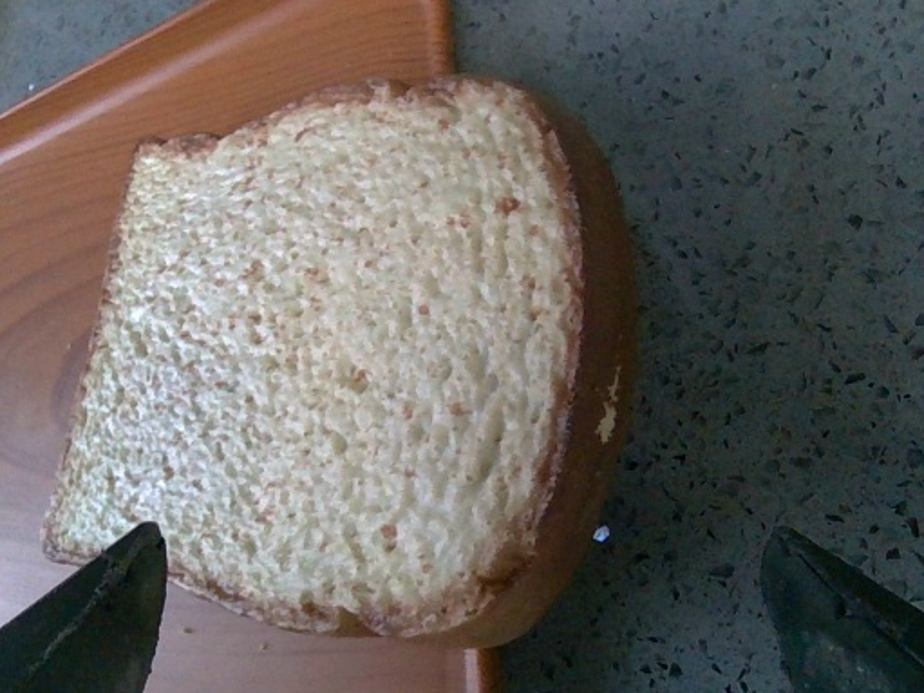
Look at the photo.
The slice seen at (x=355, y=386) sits 0.041 meters from the gripper's fingertips.
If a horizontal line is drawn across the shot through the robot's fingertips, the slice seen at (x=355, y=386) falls above it.
